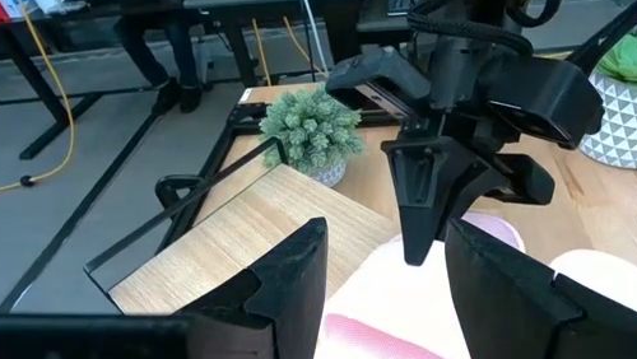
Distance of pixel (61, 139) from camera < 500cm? yes
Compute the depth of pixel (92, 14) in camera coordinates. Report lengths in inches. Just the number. 77.9
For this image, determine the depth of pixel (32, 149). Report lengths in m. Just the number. 2.764
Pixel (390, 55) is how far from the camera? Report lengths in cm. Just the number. 21.8
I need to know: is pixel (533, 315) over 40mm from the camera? yes
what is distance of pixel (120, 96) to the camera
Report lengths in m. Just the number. 3.217
